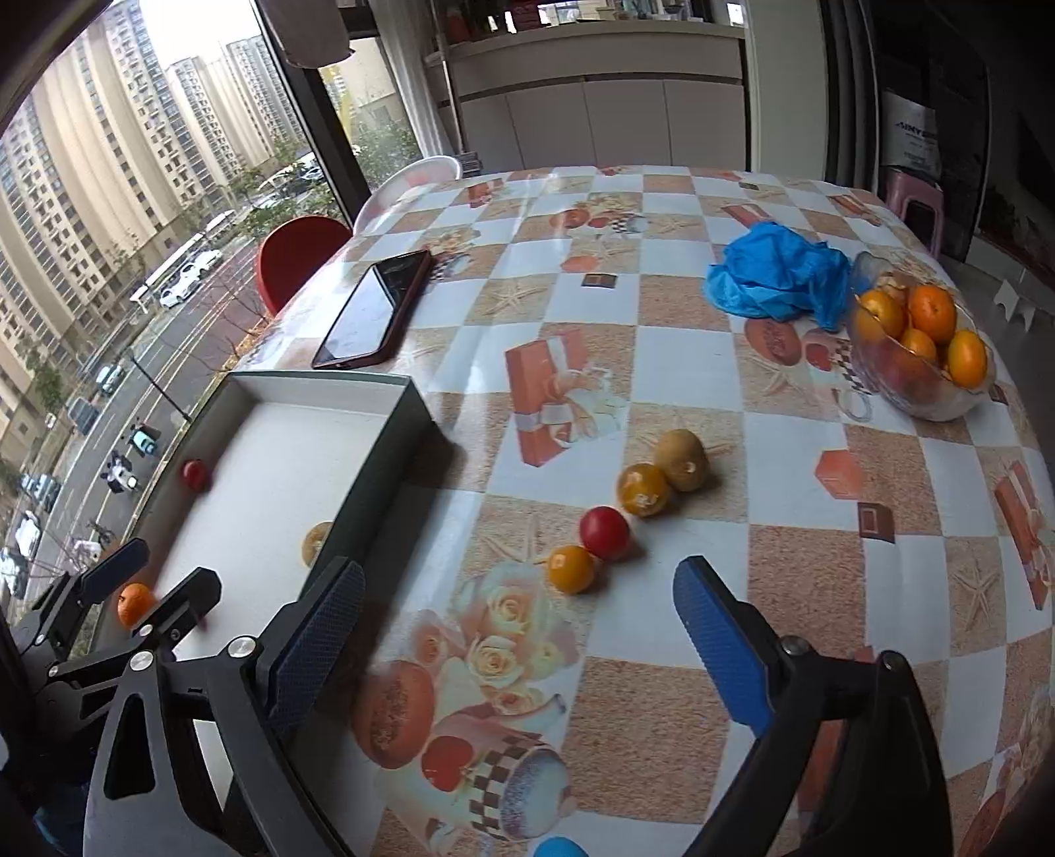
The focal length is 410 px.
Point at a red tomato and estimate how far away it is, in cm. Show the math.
Position in the image: (604, 531)
Edges: (604, 506), (604, 558)
Size in the image = 558 - 506 = 52 px
Actual size ≈ 2.1 cm
Depth = focal length · actual size / size in the image = 410 · 2.1 / 52 = 16.6 cm
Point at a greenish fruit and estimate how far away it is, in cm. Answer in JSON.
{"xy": [684, 459], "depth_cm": 16.5}
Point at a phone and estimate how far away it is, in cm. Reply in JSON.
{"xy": [373, 310], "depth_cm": 32.4}
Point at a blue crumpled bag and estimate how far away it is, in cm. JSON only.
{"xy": [779, 277], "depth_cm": 21.4}
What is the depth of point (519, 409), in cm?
22.9
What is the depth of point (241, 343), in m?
2.352
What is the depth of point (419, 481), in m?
0.218
